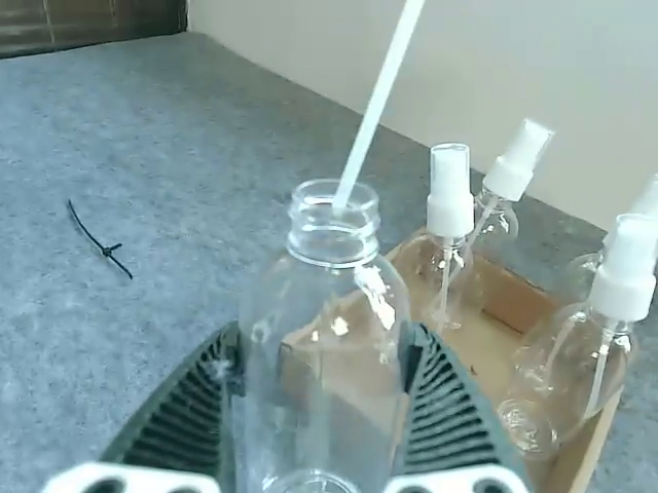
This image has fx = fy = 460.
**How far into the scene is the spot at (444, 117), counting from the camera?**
20.1 in

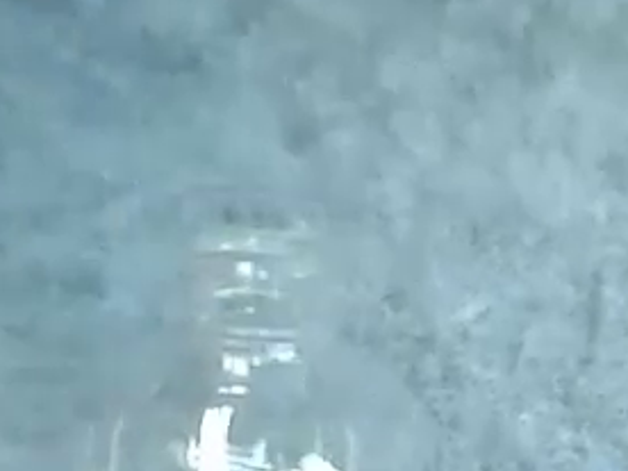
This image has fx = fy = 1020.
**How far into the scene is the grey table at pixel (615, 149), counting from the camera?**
6.4 in

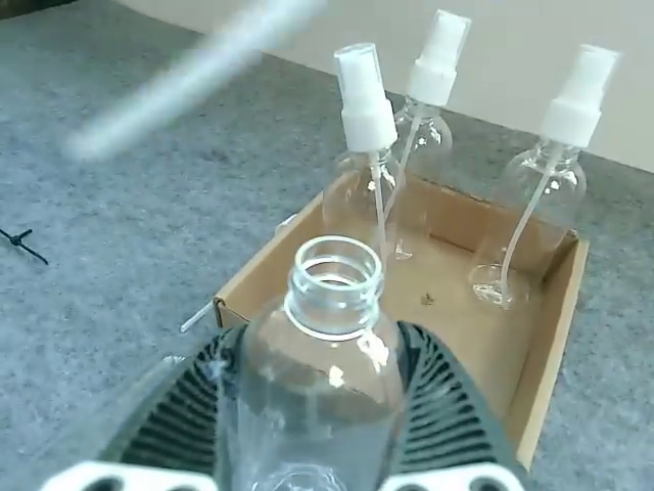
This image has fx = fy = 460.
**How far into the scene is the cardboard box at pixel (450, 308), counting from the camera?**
11.0 in

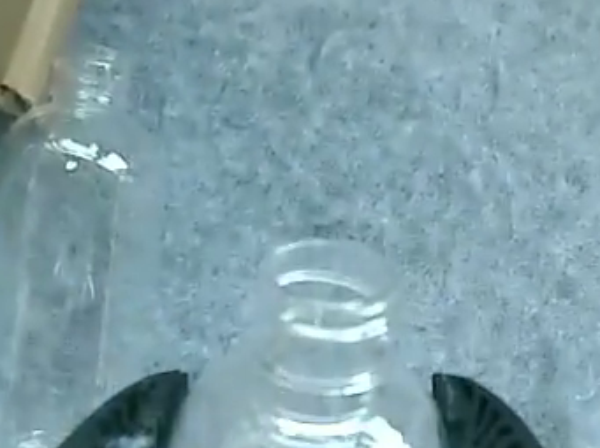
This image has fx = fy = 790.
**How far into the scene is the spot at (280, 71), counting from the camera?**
9.1 in

